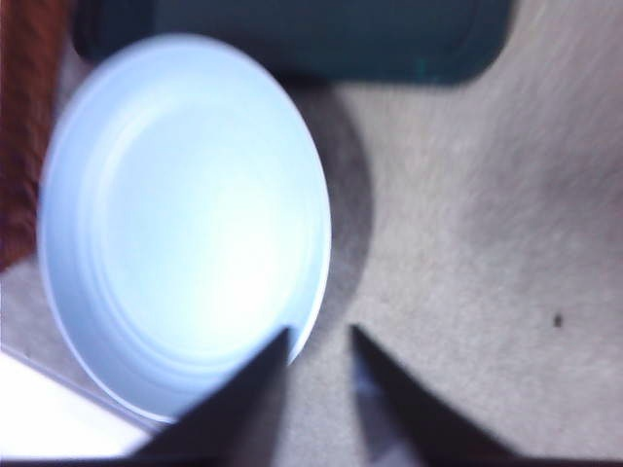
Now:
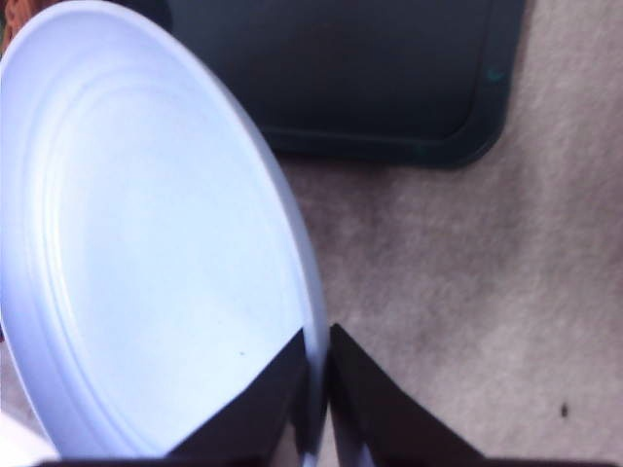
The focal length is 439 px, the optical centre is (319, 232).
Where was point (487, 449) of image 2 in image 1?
[480, 361]
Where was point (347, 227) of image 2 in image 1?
[345, 151]
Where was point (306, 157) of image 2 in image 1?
[303, 81]
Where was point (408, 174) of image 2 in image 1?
[408, 94]
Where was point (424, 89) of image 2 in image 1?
[426, 3]
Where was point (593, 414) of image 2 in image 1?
[586, 323]
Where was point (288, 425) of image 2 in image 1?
on the gripper
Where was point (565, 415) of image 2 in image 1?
[558, 325]
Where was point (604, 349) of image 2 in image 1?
[598, 259]
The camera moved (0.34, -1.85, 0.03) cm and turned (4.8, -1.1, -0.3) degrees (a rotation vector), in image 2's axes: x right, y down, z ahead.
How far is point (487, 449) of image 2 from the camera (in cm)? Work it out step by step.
Match in image 1: (480, 361)
Lens distortion: small
With the camera's turn undone = (480, 361) rotated by (-4.8, 1.1, 0.3) degrees = (494, 404)
Shift in y = 404 - 449 = -45 px
Pixels from centre = 404 - 232 = 172 px
Depth = (focal length * move down - pixels from centre * move ahead) / shift = (439 * (-1.85) - 172 * 0.03) / (-45) = (-812.15 - 5.16) / (-45) = -817.31 / (-45) = 18.2 cm
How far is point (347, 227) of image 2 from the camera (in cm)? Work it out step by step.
Match in image 1: (345, 151)
Lens distortion: small
With the camera's turn undone = (345, 151) rotated by (-4.8, 1.1, 0.3) degrees = (353, 189)
Shift in y = 189 - 227 = -38 px
Pixels from centre = 189 - 232 = -43 px
Depth = (focal length * move down - pixels from centre * move ahead) / shift = (439 * (-1.85) - (-43) * 0.03) / (-38) = (-812.15 - (-1.29)) / (-38) = -810.86 / (-38) = 21.3 cm
